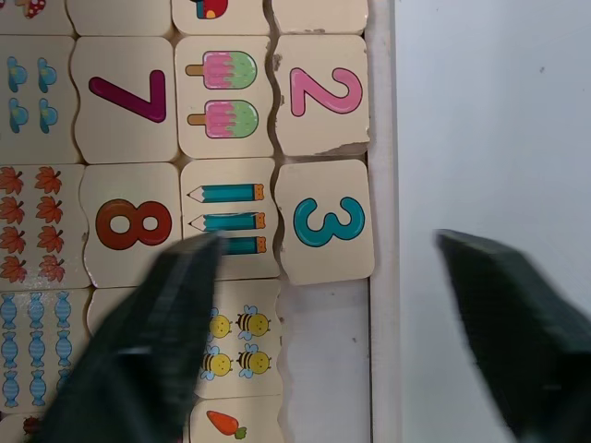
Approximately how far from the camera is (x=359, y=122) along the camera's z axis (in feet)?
0.357

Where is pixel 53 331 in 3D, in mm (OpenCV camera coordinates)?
(-72, 34, 106)

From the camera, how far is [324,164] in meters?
0.108

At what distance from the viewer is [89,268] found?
10.5cm

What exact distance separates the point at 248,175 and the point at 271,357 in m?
0.056

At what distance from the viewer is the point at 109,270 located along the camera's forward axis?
0.346ft

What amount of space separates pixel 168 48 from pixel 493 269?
0.103 m

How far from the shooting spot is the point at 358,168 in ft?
0.359

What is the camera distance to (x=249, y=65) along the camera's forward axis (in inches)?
4.15

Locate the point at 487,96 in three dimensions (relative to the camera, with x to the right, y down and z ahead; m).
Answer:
(0.061, -0.039, 0.113)

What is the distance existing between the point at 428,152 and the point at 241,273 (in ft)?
0.226

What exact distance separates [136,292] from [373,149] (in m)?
0.077

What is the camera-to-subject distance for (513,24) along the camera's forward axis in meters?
0.112

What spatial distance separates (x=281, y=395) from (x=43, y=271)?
8.0 centimetres

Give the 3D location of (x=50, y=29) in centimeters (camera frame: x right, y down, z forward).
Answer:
(-6.9, -5.4, 10.1)

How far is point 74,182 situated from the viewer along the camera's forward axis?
10.4cm

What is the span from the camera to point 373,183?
0.111 m

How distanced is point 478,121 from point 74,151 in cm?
12.3
